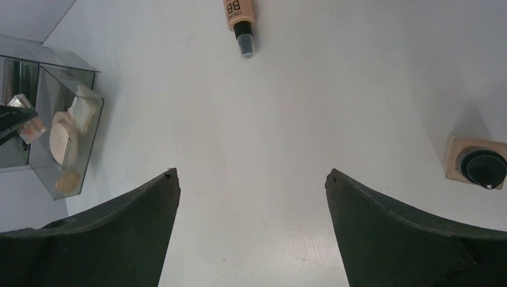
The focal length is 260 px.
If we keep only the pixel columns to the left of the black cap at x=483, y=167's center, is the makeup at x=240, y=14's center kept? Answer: yes
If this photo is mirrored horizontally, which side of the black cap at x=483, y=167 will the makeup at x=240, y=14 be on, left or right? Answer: right
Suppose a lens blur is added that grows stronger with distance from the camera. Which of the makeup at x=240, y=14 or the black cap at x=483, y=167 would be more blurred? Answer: the makeup
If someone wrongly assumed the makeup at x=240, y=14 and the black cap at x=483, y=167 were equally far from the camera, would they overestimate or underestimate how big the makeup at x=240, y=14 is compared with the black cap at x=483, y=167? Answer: underestimate
